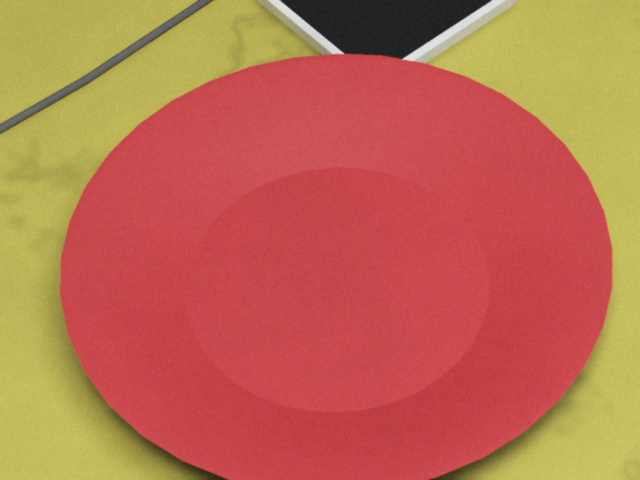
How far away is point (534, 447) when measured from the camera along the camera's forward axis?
0.528 metres

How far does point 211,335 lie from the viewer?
21.78 inches

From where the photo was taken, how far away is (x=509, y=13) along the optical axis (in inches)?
25.11

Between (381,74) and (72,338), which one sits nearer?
(72,338)

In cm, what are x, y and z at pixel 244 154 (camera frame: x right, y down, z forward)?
(-2.5, -2.8, 59.1)

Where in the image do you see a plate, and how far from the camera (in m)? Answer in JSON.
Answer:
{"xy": [336, 271], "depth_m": 0.566}

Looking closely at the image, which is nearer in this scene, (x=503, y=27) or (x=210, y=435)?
(x=210, y=435)

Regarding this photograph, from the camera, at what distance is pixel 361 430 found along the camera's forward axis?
1.720ft

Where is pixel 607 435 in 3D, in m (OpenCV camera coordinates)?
(0.084, 0.057, 0.530)

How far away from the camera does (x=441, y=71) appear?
23.45 inches

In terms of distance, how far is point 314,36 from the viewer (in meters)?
0.625

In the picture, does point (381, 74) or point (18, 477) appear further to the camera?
point (381, 74)

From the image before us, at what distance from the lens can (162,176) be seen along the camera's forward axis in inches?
22.88

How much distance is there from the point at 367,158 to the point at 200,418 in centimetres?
11.5

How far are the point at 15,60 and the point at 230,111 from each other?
89 millimetres

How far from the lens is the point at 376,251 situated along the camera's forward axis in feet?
1.871

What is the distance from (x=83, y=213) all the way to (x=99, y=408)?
6.3 cm
